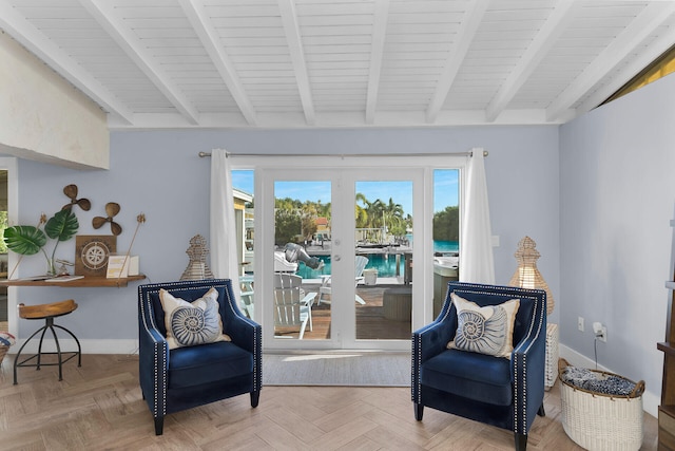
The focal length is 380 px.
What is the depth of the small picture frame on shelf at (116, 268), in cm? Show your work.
Opposite edges: (106, 266), (128, 266)
Actual size ~ 21.5 cm
Apparent size = 128 - 106 = 22 px
Depth = focal length * actual size / apparent size = 380 * 21.5 / 22 = 371.4 cm
